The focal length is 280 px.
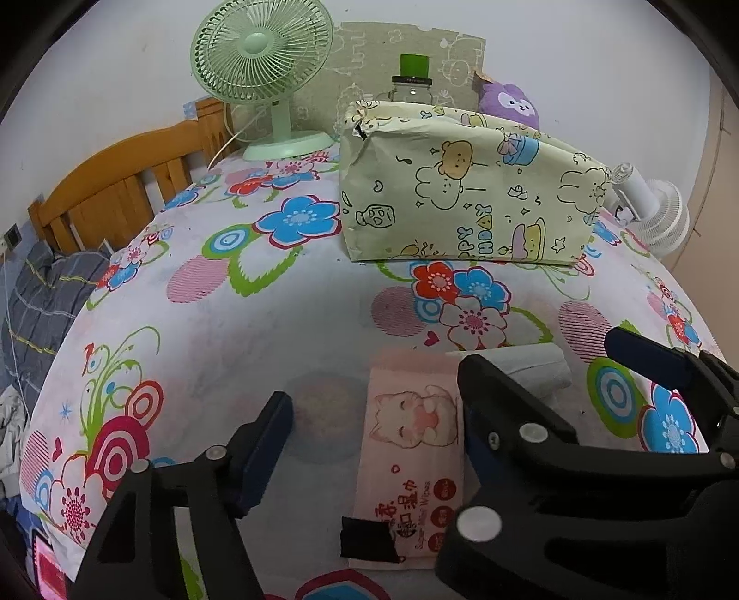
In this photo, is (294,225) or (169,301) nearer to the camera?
(169,301)

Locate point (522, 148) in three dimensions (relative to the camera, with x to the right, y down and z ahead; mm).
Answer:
(88, -103, 127)

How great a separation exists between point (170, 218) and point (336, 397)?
0.316 m

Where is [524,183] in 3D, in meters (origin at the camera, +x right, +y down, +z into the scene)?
(0.097, -0.089, 0.146)

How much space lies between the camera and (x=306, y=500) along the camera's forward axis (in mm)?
95

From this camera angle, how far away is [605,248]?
0.239 meters

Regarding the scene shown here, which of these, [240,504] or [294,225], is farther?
[294,225]

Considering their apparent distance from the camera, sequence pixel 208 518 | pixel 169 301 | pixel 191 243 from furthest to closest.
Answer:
pixel 191 243 > pixel 169 301 > pixel 208 518

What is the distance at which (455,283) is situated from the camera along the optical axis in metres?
0.183

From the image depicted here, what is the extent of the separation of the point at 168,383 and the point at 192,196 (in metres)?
0.310

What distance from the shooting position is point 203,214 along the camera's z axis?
26.2cm

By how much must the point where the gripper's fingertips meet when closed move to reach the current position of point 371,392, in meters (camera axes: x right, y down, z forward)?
(0.000, -0.005, -0.013)

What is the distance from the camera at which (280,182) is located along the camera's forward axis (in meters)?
0.312

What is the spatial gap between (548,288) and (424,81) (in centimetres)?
42.7

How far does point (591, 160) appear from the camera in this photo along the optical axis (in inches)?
5.80

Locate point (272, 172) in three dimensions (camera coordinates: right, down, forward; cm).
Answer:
(-14.0, -21.1, 34.2)

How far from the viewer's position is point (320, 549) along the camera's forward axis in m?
0.081

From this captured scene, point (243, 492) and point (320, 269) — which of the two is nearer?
point (243, 492)

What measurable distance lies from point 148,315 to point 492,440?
22.0cm

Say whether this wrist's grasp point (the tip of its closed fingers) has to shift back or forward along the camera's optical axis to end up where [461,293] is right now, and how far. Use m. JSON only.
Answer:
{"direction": "forward", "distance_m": 0.046}

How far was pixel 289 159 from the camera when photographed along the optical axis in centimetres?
39.0

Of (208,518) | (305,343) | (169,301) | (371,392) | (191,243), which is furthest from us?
(191,243)

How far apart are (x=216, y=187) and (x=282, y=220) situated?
187 mm

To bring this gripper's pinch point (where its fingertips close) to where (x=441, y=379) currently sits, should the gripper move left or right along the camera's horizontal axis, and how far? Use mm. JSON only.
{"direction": "right", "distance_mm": 30}

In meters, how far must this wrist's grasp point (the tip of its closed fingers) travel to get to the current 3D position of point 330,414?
0.022

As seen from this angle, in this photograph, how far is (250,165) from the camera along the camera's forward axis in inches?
15.22

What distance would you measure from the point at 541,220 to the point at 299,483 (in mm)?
215
